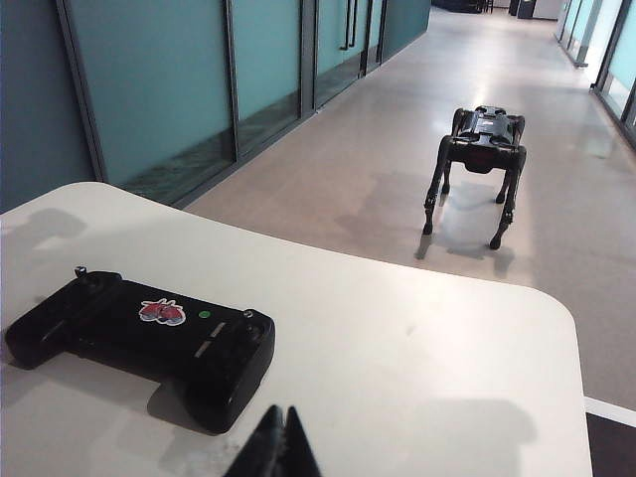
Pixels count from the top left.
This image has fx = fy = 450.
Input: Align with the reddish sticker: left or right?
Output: left
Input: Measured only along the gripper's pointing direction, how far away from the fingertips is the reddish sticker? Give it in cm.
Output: approx. 26.2 centimetres
